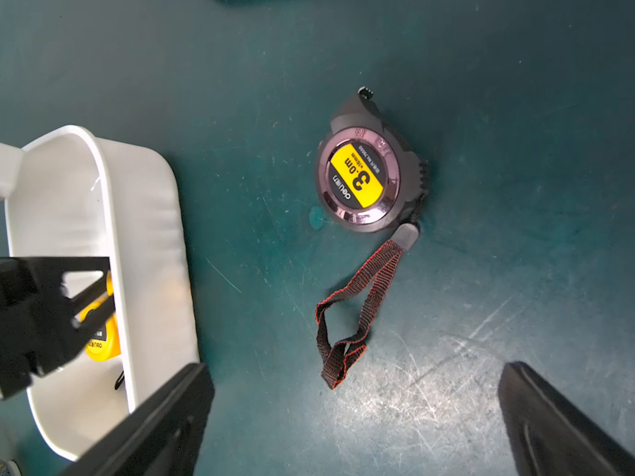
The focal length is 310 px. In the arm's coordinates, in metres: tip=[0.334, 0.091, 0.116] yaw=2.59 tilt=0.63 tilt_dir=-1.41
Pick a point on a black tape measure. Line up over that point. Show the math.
Black tape measure: at (371, 173)
Where the gripper would land: (424, 296)
Gap right in the image ≈ -0.020 m
Gap up in the image ≈ 0.067 m
Image right, in the arm's axes = (cos(yaw), sin(yaw)) = (cos(2.59), sin(2.59)) = (-0.852, 0.524)
Image up, in the arm's axes = (-sin(yaw), cos(yaw)) = (-0.524, -0.852)
Move = gap right × image right + gap up × image up = -0.020 × (-0.852, 0.524) + 0.067 × (-0.524, -0.852) = (-0.018, -0.068) m
Goal = tip + move = (0.334, 0.091) + (-0.018, -0.068) = (0.316, 0.023) m
Length of the move = √((-0.018)² + (-0.068)²) = 0.070 m
Lined up before moving (within 0.02 m)? 0.070 ≥ 0.02, so no
